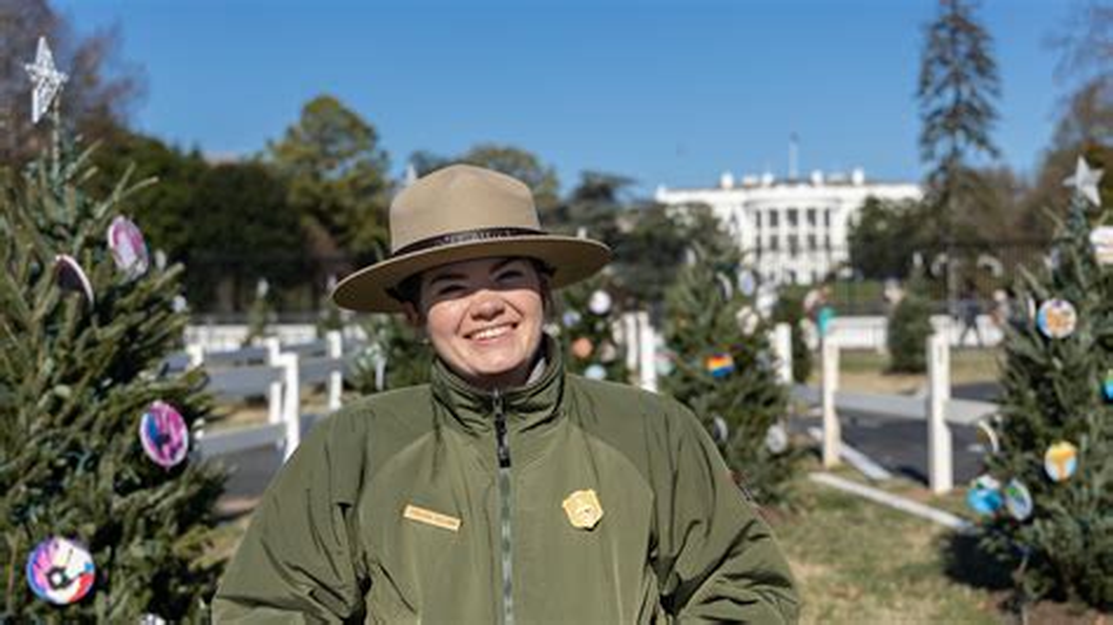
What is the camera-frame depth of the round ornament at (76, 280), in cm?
433.6
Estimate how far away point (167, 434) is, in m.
4.473
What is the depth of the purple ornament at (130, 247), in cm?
456.2
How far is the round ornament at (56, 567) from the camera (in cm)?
400.4
